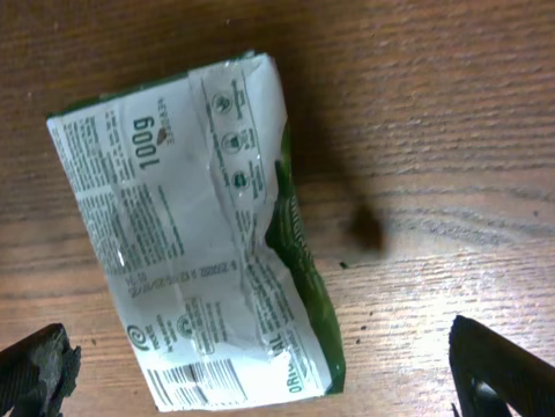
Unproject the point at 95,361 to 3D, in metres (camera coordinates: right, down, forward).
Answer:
(-0.067, 0.056, 0.132)

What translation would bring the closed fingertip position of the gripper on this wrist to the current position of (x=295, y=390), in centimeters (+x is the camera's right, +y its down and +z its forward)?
(1.3, 1.2, 0.1)

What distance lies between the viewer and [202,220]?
0.085m

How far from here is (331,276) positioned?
123 mm

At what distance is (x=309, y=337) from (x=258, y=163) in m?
0.045

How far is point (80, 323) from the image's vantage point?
0.419 feet

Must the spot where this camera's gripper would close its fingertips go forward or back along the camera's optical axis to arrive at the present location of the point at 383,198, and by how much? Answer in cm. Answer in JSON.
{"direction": "forward", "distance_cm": 2.1}

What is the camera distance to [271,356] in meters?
0.091

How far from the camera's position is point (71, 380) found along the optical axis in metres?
0.092

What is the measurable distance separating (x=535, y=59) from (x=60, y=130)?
4.83 inches

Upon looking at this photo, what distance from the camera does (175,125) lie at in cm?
7.9

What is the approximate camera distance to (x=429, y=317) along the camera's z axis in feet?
0.416

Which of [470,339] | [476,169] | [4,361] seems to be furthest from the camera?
[476,169]

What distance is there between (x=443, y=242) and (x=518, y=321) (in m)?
0.038

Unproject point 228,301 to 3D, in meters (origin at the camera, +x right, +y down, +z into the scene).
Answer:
(-0.012, 0.022, 0.089)

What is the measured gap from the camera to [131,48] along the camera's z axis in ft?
0.336

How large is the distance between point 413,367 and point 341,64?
10.2 centimetres

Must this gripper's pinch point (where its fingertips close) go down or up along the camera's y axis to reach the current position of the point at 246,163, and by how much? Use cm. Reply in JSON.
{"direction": "up", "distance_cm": 4.4}

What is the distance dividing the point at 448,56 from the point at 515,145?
0.106ft

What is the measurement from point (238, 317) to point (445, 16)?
94 millimetres

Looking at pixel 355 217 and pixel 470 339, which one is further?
pixel 355 217

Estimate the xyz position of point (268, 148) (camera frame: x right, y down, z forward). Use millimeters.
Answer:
(-2, -13, 83)

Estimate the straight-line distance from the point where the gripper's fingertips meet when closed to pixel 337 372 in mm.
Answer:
26

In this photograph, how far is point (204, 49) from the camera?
0.337ft

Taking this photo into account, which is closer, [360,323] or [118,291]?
[118,291]

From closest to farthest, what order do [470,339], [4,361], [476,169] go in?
[4,361] < [470,339] < [476,169]
